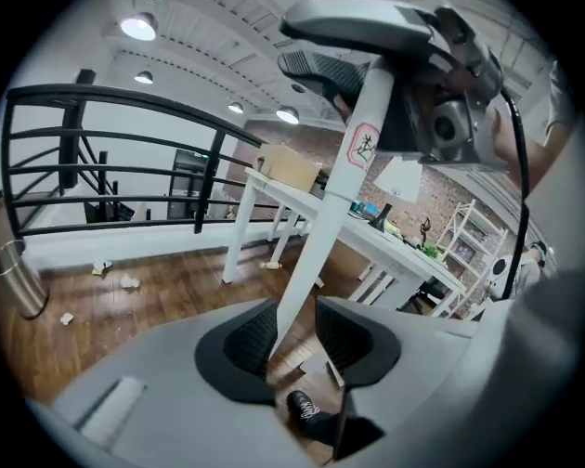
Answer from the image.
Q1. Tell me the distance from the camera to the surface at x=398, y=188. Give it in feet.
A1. approx. 2ft

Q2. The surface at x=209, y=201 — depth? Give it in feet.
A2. approx. 3ft

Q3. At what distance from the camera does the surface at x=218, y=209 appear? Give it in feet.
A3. approx. 20ft

